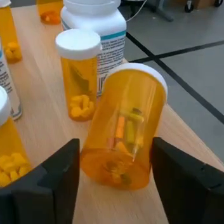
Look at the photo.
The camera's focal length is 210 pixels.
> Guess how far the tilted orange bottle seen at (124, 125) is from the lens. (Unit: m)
roughly 0.096 meters
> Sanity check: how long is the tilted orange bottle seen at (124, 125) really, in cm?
roughly 7.0 centimeters
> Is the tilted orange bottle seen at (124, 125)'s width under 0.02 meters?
nope
